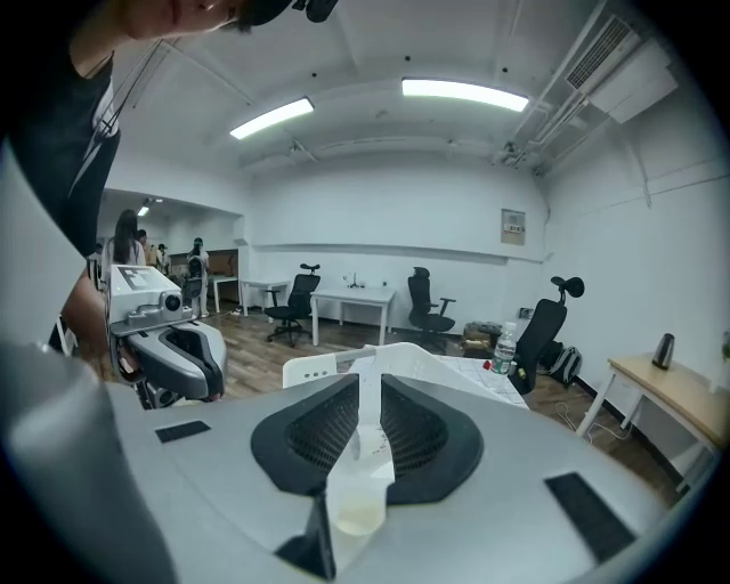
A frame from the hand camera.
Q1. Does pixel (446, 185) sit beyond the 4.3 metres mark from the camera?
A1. no

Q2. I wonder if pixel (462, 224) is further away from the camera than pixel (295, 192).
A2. no

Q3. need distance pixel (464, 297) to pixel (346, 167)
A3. I get 3.00 metres.

